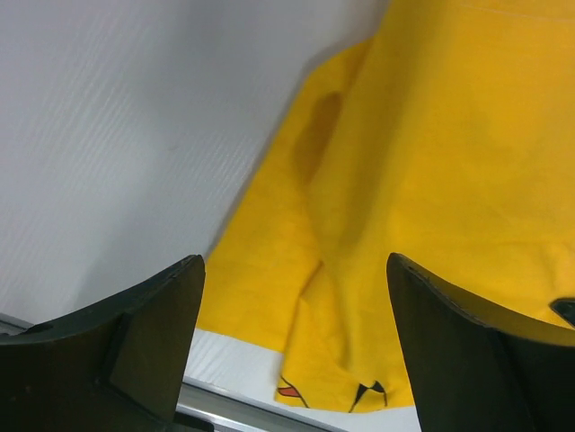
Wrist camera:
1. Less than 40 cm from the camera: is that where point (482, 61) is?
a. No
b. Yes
b. Yes
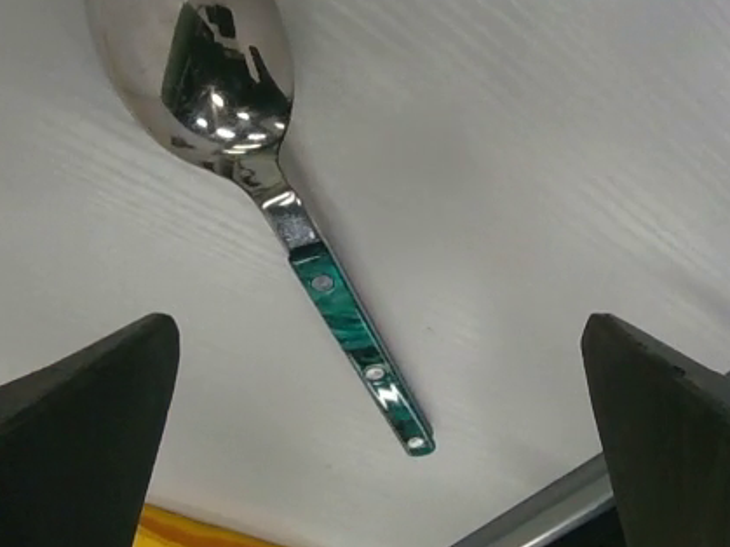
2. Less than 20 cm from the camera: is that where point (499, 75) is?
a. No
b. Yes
b. Yes
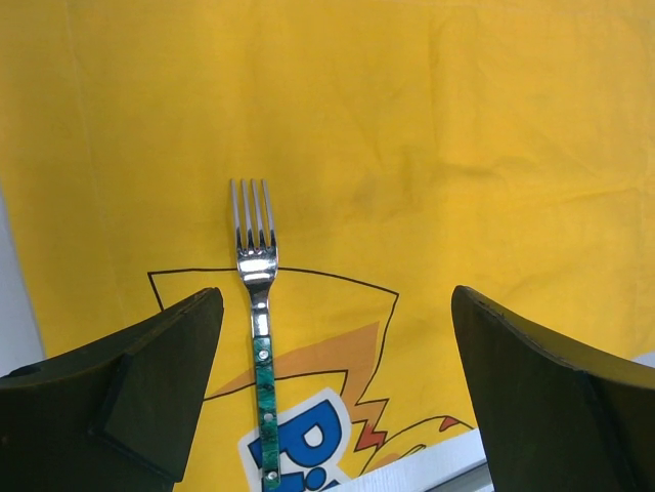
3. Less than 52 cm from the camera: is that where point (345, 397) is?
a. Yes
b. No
a. Yes
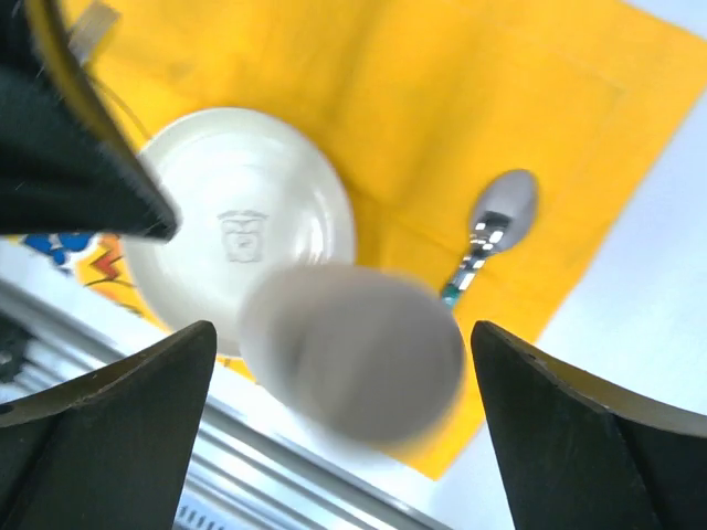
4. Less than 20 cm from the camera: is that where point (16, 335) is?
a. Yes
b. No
b. No
